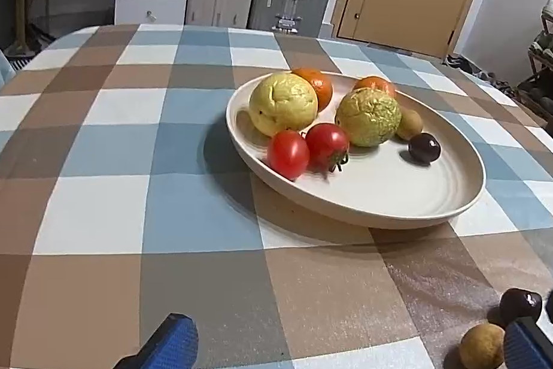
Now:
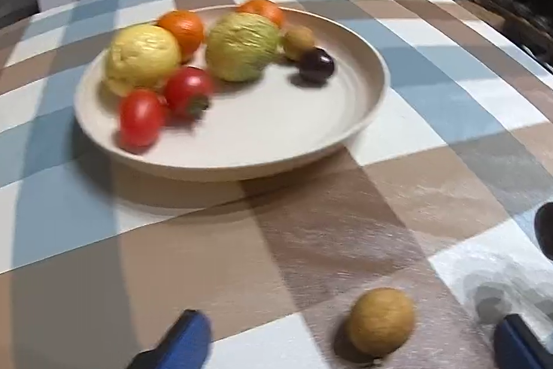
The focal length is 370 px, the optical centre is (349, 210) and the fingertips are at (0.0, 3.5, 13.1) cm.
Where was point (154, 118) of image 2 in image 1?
[302, 159]
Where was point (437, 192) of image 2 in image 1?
[513, 266]
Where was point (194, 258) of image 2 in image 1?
[334, 282]
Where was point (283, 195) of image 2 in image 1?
[403, 247]
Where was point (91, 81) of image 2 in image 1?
[234, 108]
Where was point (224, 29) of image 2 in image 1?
[365, 100]
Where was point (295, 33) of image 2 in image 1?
[408, 116]
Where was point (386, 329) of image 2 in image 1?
[493, 352]
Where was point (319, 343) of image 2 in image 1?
[435, 363]
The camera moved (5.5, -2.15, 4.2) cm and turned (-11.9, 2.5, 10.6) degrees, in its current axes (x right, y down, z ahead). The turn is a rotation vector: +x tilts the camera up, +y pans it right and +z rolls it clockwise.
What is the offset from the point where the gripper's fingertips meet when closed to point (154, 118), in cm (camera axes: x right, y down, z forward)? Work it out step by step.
In image 1: (302, 159)
Lens distortion: too large to triangulate
Depth ≈ 17.0 cm
Right of the camera ≈ -10.3 cm
Down from the camera ≈ -4.8 cm
From the fingertips = (right, down, depth) - fingertips = (-10.3, -4.8, 17.0) - (0.0, 3.5, 13.1) = (-10.3, -8.3, 3.9) cm
Between the fingers? no
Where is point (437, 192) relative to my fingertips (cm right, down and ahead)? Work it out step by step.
In image 1: (513, 266)
Lens distortion: too large to triangulate
Depth ≈ 19.9 cm
Right of the camera = (x - centre x) × depth / focal length = (437 - 349) × 19.9 / 370 = 4.7 cm
Down from the camera = (y - centre y) × depth / focal length = (192 - 210) × 19.9 / 370 = -1.0 cm
From the fingertips = (right, down, depth) - fingertips = (4.7, -1.0, 19.9) - (0.0, 3.5, 13.1) = (4.7, -4.5, 6.8) cm
Between the fingers? no
